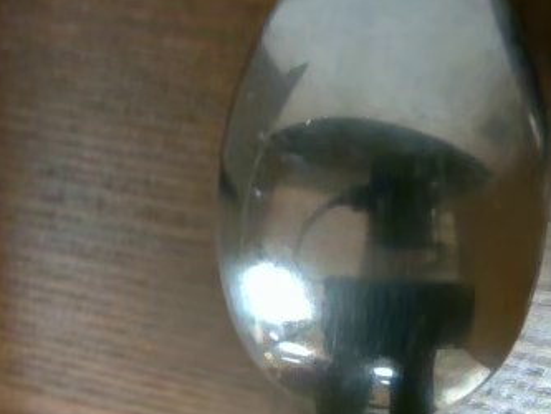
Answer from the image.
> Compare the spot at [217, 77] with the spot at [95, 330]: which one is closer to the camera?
the spot at [217, 77]
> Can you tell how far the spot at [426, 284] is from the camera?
7.3 centimeters
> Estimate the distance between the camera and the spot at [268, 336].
8.1 centimeters
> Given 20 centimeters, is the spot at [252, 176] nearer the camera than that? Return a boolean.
true
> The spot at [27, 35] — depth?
8.7 centimeters
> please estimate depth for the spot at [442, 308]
7.4 centimeters
